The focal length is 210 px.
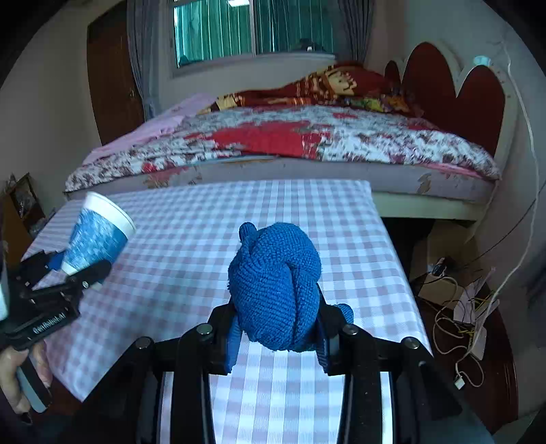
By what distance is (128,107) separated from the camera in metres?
1.479

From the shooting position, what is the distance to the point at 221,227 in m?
0.375

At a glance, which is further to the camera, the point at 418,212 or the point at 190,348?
the point at 418,212

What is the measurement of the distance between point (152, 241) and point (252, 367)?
30.2 centimetres

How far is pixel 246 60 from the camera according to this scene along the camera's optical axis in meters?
1.366

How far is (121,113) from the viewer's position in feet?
4.957

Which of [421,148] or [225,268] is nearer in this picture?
[225,268]

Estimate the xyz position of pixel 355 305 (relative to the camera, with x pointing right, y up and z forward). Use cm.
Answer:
(10.0, -8.7, 23.6)

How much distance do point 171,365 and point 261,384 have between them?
155 millimetres

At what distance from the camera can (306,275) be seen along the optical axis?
0.089 metres

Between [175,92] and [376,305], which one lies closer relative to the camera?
[376,305]

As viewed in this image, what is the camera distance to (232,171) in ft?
1.802

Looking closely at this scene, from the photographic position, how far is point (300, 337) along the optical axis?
80mm

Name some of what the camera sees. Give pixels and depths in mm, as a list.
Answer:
- balled-up blue knitted cloth (276, 283): 84 mm

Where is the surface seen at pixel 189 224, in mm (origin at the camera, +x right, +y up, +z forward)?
(-167, 21, 389)

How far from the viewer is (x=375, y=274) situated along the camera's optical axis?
0.268 metres

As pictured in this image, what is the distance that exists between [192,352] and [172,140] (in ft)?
2.282

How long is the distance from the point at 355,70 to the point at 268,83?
77.7cm
